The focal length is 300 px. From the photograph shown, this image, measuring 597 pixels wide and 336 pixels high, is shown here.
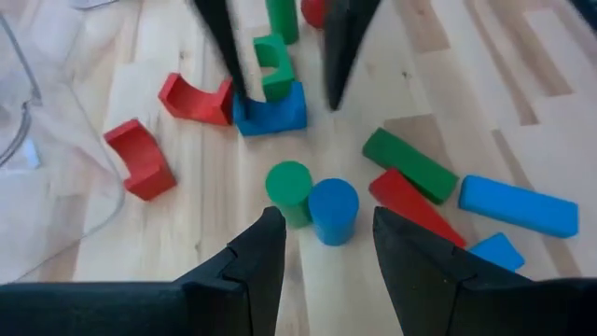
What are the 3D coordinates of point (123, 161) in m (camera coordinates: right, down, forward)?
(-0.154, -0.009, 0.260)

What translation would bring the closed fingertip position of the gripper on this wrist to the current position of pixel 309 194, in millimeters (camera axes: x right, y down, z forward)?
(-5, -5, 73)

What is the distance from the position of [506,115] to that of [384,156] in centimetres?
12.4

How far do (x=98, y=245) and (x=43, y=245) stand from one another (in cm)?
4.6

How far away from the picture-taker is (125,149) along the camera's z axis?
25.5cm

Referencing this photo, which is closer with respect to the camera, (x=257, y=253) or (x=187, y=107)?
(x=257, y=253)

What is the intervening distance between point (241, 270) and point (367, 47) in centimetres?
30.1

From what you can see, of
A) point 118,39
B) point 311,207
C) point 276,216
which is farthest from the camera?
point 118,39

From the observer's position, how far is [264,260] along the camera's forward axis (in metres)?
0.069

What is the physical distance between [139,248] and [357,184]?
18.1 cm

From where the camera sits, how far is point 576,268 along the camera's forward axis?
20.9cm

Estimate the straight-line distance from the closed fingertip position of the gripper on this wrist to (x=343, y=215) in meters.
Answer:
0.068

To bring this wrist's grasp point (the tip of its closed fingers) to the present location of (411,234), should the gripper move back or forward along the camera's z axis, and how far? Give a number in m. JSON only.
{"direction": "back", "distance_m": 0.028}

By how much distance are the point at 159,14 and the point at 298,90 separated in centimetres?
22.6

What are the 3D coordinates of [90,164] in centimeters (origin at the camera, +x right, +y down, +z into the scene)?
(-19.1, -0.6, 27.2)

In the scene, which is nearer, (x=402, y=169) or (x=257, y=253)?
(x=257, y=253)

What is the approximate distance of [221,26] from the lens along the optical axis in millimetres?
132

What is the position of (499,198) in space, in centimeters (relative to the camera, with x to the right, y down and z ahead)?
(14.5, 2.0, 21.9)

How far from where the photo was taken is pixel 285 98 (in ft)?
0.885

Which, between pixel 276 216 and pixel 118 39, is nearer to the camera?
pixel 276 216

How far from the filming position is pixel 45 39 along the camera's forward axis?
349 mm

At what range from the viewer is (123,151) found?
25.5 centimetres

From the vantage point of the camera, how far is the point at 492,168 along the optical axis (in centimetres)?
24.5

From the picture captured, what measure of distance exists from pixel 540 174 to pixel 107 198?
359 millimetres

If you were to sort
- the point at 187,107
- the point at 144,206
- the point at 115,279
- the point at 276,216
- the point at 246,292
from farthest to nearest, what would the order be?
the point at 187,107
the point at 144,206
the point at 115,279
the point at 276,216
the point at 246,292

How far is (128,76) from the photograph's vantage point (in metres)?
0.317

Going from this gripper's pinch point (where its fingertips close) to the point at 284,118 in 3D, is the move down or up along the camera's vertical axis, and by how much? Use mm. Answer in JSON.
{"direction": "up", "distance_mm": 66}
